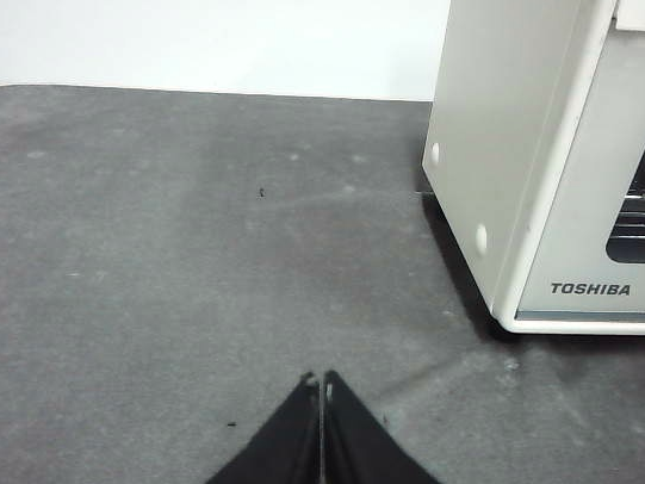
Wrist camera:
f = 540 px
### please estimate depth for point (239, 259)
0.377 m

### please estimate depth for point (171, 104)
0.651 m

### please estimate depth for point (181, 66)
0.681 m

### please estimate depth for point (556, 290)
0.273 m

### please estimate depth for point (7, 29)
0.646 m

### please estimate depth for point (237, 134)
0.581 m

